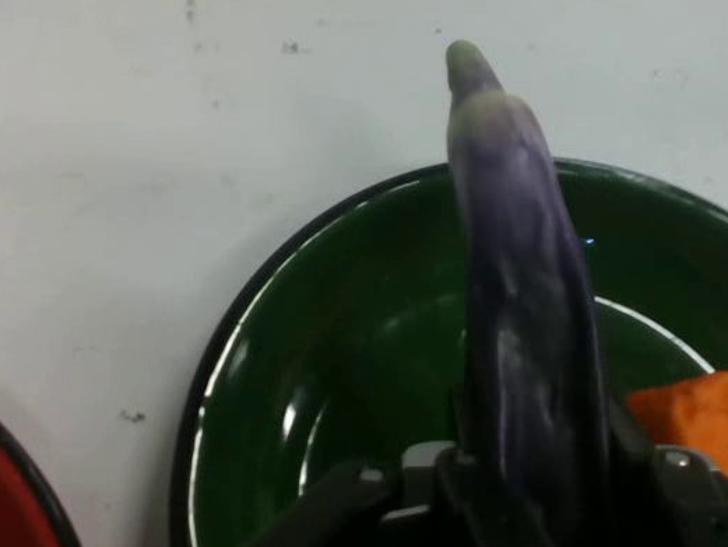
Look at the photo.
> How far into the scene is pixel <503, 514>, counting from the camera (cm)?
11.2 centimeters from the camera.
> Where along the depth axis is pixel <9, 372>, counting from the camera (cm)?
It's 27.0 centimeters away.
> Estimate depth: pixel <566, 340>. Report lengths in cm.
Close to 15.5 centimeters.
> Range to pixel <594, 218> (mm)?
282 millimeters.
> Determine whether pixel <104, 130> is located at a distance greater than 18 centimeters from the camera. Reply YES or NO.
YES
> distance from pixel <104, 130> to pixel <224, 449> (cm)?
About 14.2 centimeters, straight-line.
